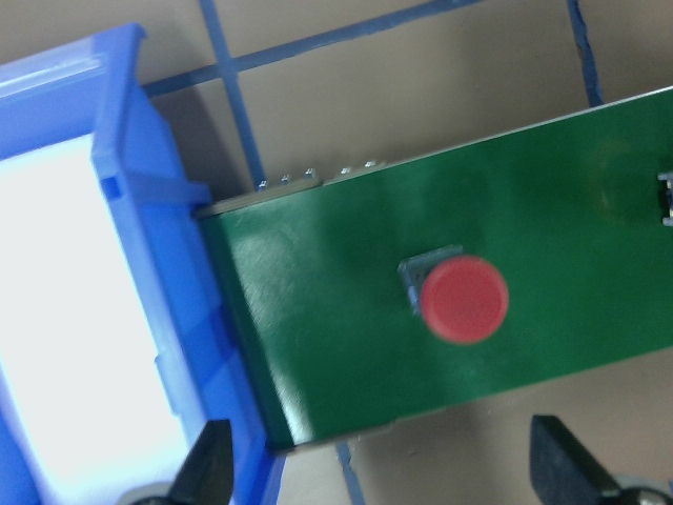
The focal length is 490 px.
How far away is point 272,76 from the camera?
0.344 meters

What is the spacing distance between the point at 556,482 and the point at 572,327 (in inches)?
7.03

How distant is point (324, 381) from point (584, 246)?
171 mm

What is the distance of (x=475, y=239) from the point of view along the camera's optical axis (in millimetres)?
283

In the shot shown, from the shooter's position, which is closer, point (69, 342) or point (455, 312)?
point (455, 312)

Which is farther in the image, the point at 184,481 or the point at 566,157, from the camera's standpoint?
the point at 566,157

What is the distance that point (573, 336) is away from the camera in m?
0.286

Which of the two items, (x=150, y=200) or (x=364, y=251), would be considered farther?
(x=364, y=251)

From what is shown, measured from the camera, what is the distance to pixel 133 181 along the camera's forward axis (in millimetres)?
222

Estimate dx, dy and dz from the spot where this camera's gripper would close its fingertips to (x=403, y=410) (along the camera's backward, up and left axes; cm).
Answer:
(-13.1, -3.6, -2.6)

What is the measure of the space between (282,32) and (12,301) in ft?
0.858

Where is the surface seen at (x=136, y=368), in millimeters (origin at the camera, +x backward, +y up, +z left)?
(-332, -78, 138)

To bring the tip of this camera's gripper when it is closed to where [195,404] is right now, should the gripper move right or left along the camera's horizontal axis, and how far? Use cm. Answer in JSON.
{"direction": "left", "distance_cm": 7.8}

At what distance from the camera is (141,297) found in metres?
0.218

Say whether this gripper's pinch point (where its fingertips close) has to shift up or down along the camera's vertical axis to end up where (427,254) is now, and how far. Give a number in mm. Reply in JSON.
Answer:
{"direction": "up", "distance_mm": 58}

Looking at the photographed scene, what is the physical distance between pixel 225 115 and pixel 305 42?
76 mm

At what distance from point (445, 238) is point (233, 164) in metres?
0.162

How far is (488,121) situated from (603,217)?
0.107 meters

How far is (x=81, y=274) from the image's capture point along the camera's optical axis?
0.326 m

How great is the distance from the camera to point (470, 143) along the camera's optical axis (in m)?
0.279

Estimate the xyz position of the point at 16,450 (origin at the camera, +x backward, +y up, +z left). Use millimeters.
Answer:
(-341, -138, 227)

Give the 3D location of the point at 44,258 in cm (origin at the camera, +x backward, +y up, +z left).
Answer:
(-32.6, -0.3, 19.7)

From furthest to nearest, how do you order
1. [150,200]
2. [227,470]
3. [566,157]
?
[566,157] → [150,200] → [227,470]

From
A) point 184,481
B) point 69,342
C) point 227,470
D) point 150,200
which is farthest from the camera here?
point 69,342

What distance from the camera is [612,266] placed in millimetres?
285

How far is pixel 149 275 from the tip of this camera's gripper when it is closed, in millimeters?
122

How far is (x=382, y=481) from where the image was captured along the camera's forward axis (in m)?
0.373
